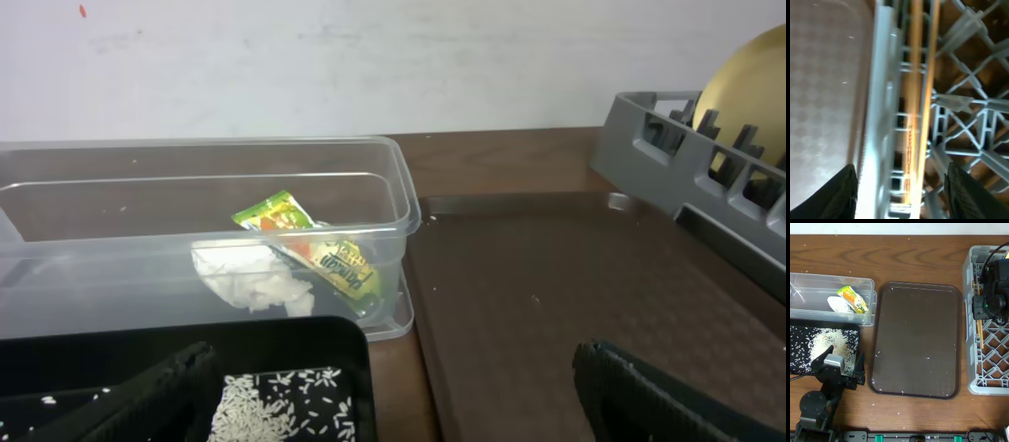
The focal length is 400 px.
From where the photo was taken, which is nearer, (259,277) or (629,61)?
(259,277)

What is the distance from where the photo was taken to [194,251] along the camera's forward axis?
22.6 centimetres

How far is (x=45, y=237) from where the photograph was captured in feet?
1.093

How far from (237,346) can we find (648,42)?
0.710 metres

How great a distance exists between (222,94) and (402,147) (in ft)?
0.822

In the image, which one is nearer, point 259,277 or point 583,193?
point 259,277

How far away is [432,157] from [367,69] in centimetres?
15.2

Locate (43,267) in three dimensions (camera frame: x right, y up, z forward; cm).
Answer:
(-19.5, -2.6, 21.9)

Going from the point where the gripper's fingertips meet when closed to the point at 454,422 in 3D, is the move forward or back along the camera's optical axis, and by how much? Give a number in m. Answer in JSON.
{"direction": "forward", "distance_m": 0.144}

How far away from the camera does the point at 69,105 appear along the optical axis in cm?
49.6

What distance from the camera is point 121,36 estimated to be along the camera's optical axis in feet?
1.532

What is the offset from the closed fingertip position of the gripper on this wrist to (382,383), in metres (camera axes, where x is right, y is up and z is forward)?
(-0.008, -0.072, 0.164)

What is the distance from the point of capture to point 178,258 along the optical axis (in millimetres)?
228

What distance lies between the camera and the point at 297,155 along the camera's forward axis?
0.329m

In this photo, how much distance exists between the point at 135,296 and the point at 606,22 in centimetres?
67.5

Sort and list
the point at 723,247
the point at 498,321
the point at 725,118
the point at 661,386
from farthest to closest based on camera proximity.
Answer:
the point at 725,118 → the point at 723,247 → the point at 498,321 → the point at 661,386

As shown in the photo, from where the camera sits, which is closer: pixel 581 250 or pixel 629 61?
pixel 581 250

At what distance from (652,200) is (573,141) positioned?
201 millimetres

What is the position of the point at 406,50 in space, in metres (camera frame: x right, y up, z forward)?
(0.014, 0.236, 0.545)

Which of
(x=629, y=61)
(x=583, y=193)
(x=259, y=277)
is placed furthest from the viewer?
(x=629, y=61)

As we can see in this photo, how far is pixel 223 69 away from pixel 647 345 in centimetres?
54.5

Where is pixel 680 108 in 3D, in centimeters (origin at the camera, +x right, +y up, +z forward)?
(39.4, 15.7, 54.8)

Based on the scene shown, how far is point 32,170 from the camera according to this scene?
30.7cm

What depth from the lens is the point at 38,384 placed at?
23.9cm

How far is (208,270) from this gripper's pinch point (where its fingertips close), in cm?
18.2

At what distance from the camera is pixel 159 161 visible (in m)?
0.320

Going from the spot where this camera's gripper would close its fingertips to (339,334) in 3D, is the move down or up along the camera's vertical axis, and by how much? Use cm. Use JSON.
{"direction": "down", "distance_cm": 3.8}
